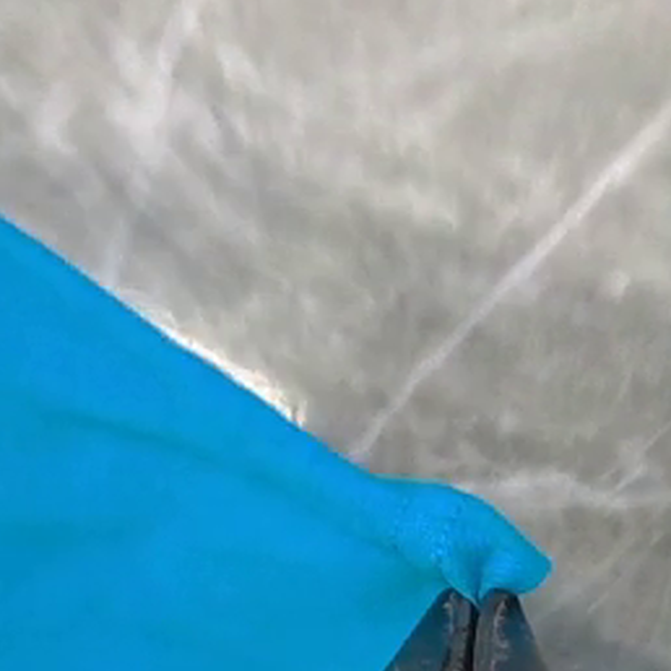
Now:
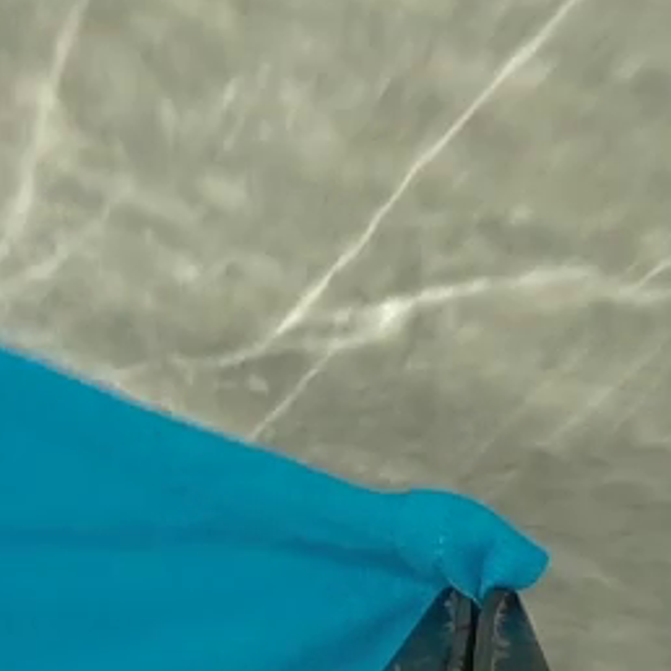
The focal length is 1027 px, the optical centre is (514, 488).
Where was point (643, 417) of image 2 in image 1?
[606, 614]
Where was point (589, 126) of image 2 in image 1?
[576, 340]
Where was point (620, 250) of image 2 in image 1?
[596, 459]
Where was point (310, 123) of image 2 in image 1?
[325, 335]
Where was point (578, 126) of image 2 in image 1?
[567, 340]
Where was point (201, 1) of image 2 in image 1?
[233, 219]
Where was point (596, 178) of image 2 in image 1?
[580, 390]
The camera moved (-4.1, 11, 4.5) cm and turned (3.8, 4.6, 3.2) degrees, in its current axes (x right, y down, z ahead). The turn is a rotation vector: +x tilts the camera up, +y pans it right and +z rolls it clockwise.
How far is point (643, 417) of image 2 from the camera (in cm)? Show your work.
Match in image 1: (606, 614)
Lens distortion: small
Without the rotation = (606, 614) rotated by (-3.8, -4.6, -3.2) degrees = (533, 680)
Parallax in y = 680 - 417 = 263 px
Pixels from centre = 680 - 488 = 192 px
Depth = (focal length * move down - pixels from centre * move ahead) / parallax = (1027 * 11 - 192 * 4.5) / 263 = (11297 - 864) / 263 = 10433 / 263 = 39.7 cm
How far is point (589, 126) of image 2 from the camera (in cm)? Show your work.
Match in image 1: (576, 340)
Lens distortion: small
Without the rotation = (576, 340) rotated by (-3.8, -4.6, -3.2) degrees = (487, 408)
Parallax in y = 408 - 126 = 282 px
Pixels from centre = 408 - 488 = -80 px
Depth = (focal length * move down - pixels from centre * move ahead) / parallax = (1027 * 11 - (-80) * 4.5) / 282 = (11297 - (-360)) / 282 = 11657 / 282 = 41.3 cm
